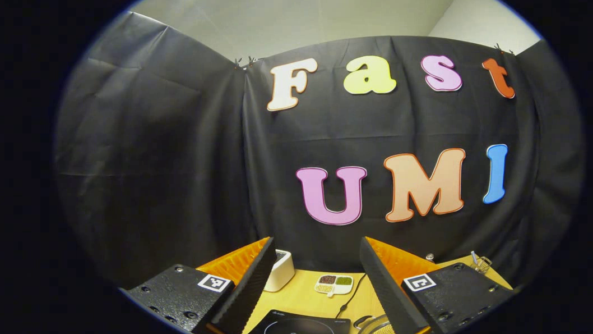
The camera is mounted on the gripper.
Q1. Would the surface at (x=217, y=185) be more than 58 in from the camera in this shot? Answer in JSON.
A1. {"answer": false}

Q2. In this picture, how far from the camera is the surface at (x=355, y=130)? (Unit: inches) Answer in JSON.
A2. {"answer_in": 27.3}

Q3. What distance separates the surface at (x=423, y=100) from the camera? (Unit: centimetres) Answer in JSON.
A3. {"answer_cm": 55.8}

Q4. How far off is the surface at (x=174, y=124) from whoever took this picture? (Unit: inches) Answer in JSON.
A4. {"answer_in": 22.6}

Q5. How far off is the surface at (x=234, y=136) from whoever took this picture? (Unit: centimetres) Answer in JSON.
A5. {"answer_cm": 88.7}

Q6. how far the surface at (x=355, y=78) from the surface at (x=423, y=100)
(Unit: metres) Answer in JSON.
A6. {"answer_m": 0.327}

